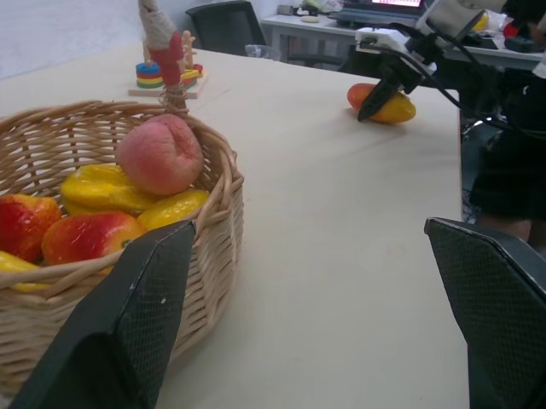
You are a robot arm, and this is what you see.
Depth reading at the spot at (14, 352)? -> Approximately 15.9 cm
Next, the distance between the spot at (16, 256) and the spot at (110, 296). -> Approximately 22.9 cm
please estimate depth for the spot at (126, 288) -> Approximately 6.3 cm
